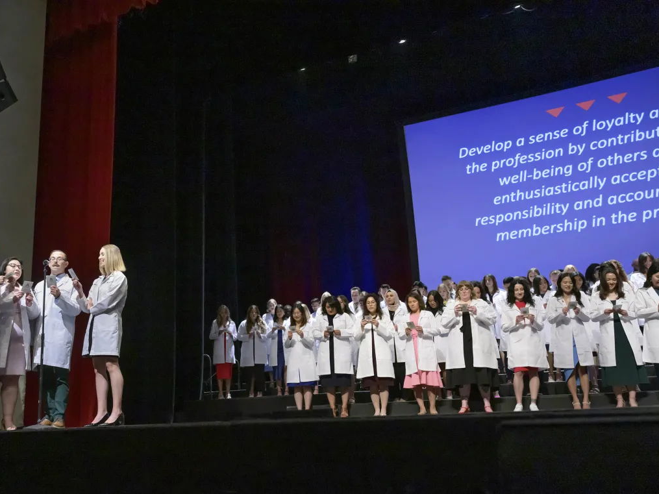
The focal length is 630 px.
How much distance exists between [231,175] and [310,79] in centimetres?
238

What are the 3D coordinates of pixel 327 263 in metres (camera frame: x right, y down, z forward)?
(-0.04, 0.30, 11.02)

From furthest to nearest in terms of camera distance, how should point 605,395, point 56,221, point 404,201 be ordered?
point 404,201 > point 56,221 > point 605,395

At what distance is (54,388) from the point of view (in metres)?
5.12

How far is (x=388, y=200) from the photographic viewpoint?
1068 centimetres

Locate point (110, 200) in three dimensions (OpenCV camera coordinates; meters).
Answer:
(-2.51, -0.53, 7.11)

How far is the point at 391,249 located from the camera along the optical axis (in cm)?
1064

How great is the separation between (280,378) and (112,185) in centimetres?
345

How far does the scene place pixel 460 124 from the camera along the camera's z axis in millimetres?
9708

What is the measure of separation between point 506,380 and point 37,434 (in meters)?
5.20

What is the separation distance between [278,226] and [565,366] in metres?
6.21

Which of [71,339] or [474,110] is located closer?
[71,339]

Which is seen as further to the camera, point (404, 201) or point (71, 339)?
point (404, 201)

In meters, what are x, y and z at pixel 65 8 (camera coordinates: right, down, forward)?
(-3.19, -2.88, 7.50)

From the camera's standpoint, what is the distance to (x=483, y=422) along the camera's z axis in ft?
8.77

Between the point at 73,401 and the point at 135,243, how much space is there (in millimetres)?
1875

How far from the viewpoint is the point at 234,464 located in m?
3.10

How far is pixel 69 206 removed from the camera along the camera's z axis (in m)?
7.27

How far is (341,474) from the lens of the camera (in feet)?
9.51

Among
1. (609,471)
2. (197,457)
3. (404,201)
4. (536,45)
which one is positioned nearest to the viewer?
(609,471)

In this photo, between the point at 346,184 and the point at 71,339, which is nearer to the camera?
the point at 71,339

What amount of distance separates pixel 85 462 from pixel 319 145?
27.3 ft

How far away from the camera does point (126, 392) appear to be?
6.86 metres
